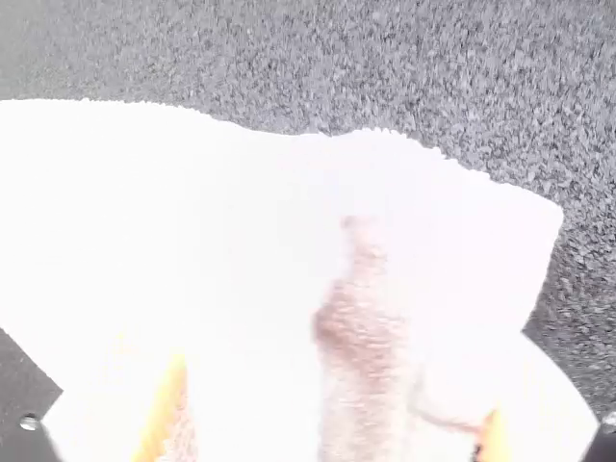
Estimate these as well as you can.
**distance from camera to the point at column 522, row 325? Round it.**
11 centimetres

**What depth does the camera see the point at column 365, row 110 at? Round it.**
14 centimetres

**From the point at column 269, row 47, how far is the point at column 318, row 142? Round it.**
4 centimetres

